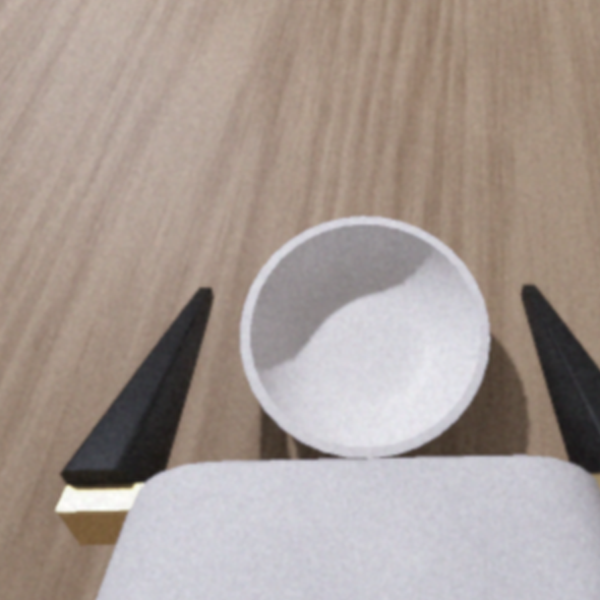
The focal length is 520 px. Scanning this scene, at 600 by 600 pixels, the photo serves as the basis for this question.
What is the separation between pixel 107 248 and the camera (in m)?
0.22

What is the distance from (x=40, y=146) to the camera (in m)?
0.24

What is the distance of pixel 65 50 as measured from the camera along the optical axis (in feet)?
0.87

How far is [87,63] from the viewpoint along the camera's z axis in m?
0.26

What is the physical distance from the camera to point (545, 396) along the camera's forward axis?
0.18 meters

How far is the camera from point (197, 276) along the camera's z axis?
21.2 cm

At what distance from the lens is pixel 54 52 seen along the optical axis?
26.5 cm
